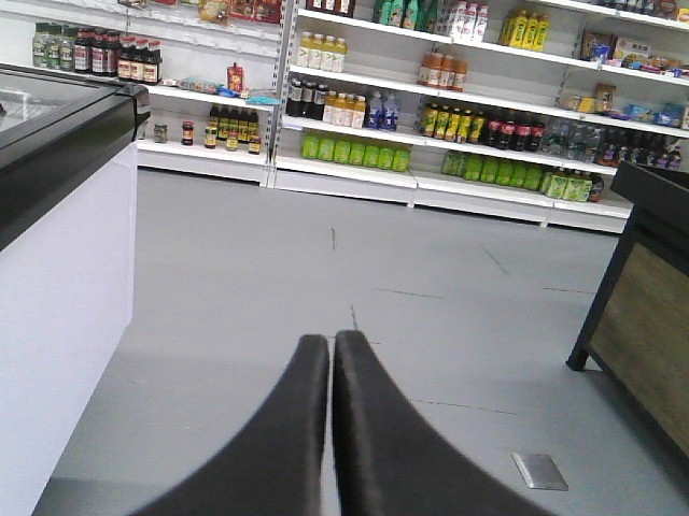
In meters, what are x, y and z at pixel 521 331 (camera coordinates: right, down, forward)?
(0.748, 0.385, 2.128)

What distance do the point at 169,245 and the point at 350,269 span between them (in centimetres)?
81.8

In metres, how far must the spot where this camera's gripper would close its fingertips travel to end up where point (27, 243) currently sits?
0.604

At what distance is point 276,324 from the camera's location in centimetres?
192.1

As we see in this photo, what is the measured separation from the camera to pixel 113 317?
1.030m

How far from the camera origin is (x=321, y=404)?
0.342 ft

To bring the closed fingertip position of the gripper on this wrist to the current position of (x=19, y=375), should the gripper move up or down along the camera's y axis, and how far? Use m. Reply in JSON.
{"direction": "down", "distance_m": 0.138}

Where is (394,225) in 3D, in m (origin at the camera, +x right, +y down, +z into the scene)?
(0.356, -0.056, 3.088)

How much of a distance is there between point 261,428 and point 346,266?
240.6 centimetres

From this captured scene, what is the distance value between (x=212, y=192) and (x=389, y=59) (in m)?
1.392

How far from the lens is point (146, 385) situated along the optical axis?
1464 mm

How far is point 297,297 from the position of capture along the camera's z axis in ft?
7.040

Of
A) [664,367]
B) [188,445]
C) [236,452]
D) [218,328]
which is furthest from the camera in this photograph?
[218,328]

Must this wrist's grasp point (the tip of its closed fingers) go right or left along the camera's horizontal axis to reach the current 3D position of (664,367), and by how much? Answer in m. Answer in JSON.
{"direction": "right", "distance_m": 0.944}

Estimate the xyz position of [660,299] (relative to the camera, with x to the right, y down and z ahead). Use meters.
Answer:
(0.966, 0.191, 1.590)

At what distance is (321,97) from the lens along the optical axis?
3.235 meters

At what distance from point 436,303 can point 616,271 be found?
0.730 m

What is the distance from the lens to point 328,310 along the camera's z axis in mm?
2083

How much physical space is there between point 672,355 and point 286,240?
165.6 cm

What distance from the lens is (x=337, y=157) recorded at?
11.344 ft

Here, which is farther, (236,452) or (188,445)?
(188,445)

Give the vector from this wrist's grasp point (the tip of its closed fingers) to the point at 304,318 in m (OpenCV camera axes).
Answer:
(-0.108, 0.284, 1.870)

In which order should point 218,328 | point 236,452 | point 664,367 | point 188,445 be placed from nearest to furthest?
point 236,452, point 188,445, point 664,367, point 218,328

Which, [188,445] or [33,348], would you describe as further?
[188,445]

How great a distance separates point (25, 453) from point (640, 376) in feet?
5.336

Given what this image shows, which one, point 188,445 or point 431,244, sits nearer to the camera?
point 188,445

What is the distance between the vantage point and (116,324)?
1.065m
